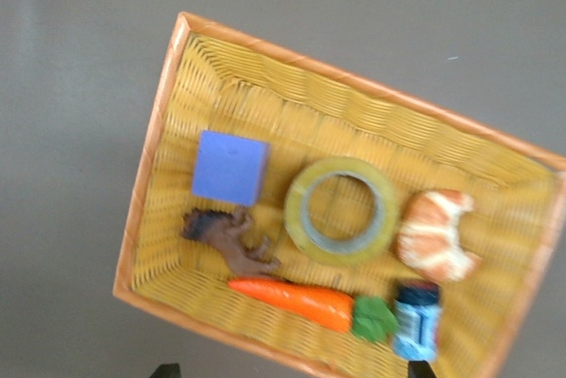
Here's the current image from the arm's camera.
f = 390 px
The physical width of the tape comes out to 11.3 cm.
